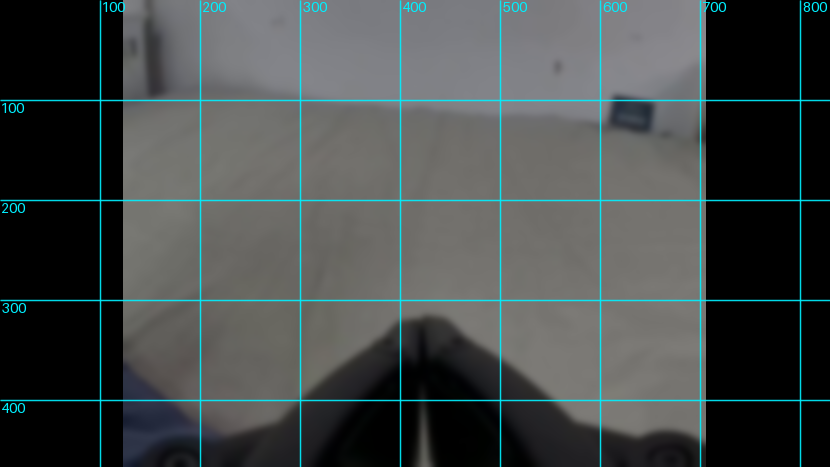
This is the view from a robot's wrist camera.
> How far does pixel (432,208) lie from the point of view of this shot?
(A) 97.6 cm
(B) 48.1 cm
B
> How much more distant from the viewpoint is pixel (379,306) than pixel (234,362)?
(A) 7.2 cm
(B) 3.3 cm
A
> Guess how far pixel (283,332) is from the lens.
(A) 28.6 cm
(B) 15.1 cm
A
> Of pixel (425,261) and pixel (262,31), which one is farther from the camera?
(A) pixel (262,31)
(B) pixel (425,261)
A
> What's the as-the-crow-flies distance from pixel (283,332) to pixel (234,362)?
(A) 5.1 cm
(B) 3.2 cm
A
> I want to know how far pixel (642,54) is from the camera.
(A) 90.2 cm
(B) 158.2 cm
A
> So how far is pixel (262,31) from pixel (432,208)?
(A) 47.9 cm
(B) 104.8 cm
B
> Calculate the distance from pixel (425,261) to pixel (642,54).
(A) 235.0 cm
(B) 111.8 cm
B
